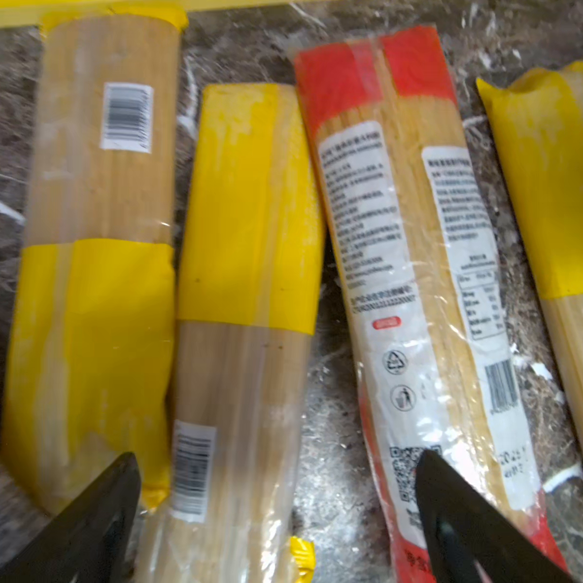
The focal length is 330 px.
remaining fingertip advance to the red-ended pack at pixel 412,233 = 8.9 centimeters
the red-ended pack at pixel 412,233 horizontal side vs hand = right
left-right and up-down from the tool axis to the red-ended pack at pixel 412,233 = right 6.6 centimeters, up 3.6 centimeters
